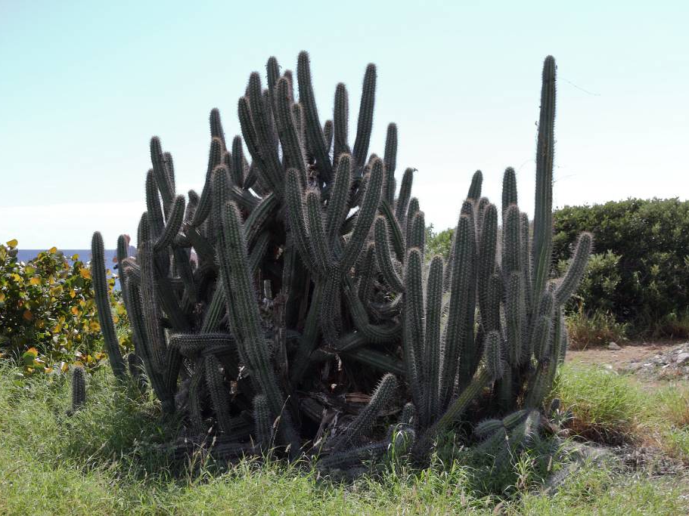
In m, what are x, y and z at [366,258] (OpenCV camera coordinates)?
(0.14, 0.00, 4.39)

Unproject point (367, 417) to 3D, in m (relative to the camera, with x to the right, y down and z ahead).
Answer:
(0.14, 0.94, 3.91)

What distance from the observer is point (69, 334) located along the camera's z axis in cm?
640

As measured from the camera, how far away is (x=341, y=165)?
402cm

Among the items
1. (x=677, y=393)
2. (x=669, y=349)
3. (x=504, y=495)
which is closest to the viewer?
(x=504, y=495)

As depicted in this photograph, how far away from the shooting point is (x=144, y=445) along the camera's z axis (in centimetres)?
402

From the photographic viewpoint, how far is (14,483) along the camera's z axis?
11.4ft

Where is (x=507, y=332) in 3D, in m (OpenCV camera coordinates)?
(1.00, 0.46, 4.12)

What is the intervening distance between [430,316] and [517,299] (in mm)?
537

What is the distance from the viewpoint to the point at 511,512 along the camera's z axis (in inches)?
128

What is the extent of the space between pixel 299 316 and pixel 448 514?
6.21ft

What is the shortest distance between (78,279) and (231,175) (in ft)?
9.29

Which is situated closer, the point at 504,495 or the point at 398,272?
the point at 504,495

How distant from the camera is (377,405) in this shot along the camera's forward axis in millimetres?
3902

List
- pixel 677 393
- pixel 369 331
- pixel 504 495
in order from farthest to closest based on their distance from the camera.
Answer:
pixel 677 393 → pixel 369 331 → pixel 504 495

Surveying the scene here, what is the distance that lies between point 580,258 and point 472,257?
0.78m

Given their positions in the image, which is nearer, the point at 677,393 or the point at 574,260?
the point at 574,260

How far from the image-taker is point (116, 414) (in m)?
4.49

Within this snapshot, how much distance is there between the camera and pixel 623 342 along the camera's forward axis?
8.59 m

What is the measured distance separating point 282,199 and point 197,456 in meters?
1.70

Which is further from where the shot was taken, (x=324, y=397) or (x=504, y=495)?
(x=324, y=397)

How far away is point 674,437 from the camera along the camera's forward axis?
14.8ft

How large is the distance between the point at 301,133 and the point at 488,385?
80.6 inches
